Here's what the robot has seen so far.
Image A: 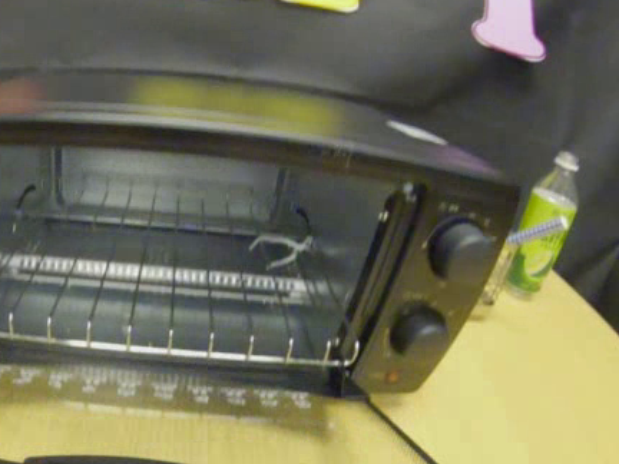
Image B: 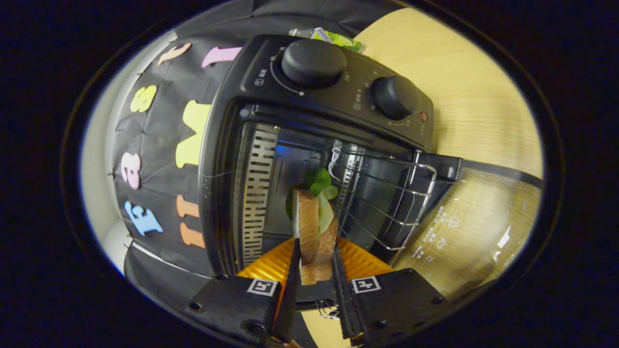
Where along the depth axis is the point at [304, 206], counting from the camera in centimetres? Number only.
12.0

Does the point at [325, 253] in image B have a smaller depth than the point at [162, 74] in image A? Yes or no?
Yes

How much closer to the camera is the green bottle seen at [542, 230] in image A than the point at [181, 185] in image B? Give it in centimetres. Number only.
15.8

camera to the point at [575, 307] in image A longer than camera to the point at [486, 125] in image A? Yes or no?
No

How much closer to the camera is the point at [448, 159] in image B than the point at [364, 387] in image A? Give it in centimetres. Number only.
20.5

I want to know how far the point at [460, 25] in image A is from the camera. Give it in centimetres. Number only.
74.7

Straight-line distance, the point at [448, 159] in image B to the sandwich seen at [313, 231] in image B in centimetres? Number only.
13.0

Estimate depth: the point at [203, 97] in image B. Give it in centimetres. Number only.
50.6

